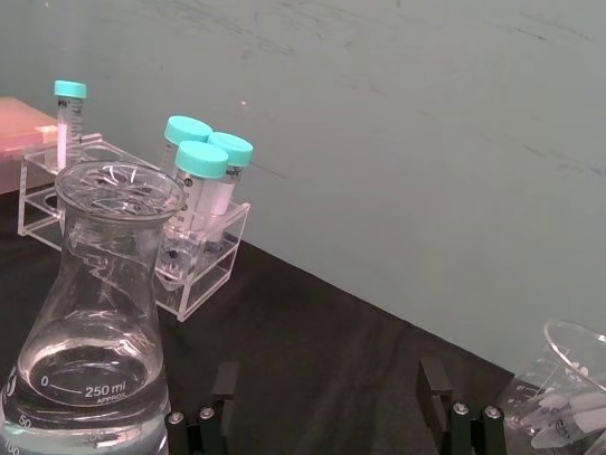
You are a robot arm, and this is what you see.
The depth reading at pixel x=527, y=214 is 0.636 m.
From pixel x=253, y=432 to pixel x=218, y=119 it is 0.562 m.
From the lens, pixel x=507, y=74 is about 0.581 m away.
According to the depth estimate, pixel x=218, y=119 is 0.738 m from the camera.
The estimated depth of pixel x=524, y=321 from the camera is 0.694 m.
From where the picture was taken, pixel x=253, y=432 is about 0.287 m away.
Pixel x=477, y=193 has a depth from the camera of 0.648 m.
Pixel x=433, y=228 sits 0.688 m from the camera.
